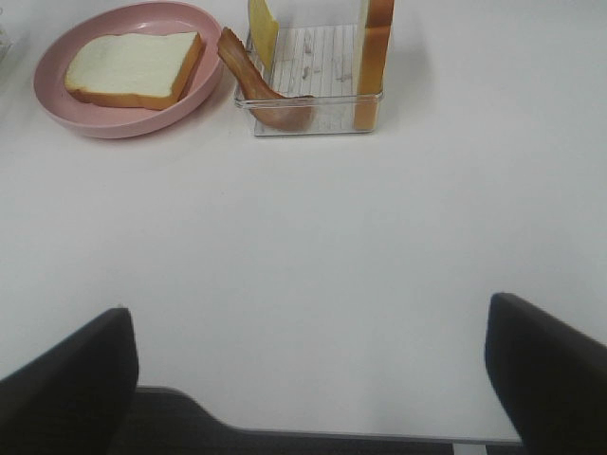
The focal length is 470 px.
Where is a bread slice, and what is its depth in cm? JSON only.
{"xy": [131, 70], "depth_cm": 49.0}
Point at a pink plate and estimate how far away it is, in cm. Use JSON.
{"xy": [158, 18], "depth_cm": 56.2}
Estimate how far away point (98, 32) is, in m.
0.56
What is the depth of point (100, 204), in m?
0.43
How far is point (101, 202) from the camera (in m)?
0.43
